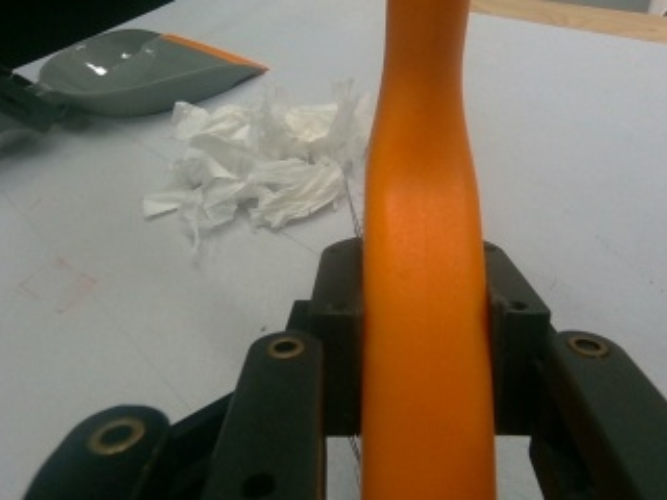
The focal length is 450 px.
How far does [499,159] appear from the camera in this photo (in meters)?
0.262

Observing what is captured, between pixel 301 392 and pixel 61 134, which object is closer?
pixel 301 392

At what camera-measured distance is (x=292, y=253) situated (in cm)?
24.2

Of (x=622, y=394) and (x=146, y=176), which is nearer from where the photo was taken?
(x=622, y=394)

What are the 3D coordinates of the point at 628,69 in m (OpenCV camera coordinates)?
(0.208, -0.127, 0.303)

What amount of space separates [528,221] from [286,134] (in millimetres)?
142

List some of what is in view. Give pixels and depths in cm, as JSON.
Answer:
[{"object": "paper scraps", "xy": [259, 165], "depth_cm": 26.0}, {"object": "dustpan", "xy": [134, 67], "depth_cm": 44.4}]

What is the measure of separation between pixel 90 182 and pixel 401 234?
12.03 inches

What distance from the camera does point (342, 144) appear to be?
287 mm

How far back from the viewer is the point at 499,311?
0.075m

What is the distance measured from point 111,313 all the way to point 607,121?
0.304 metres

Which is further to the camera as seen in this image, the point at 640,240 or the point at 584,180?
the point at 584,180

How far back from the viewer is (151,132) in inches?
14.21

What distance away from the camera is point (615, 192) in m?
0.227

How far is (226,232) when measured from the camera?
0.864 feet

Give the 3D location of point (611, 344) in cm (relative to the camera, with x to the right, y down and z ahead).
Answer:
(4.4, 1.5, 6.8)

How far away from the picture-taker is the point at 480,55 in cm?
35.3

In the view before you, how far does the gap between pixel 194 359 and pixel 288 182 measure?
4.26 inches
